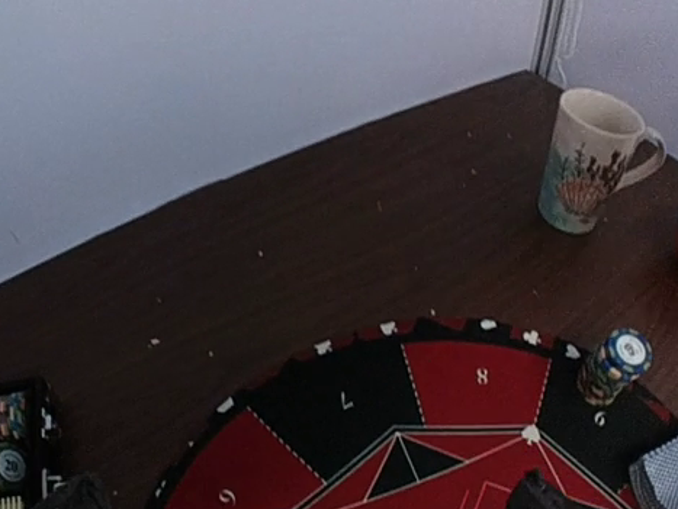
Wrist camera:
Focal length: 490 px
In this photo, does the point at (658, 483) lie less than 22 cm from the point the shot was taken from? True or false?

False

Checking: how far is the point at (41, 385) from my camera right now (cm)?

34.0 cm

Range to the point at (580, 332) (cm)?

41.7 cm

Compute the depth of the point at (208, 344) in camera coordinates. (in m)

0.411 m

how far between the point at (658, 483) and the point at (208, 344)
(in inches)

15.3 in

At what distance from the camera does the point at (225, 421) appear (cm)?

35.8 cm

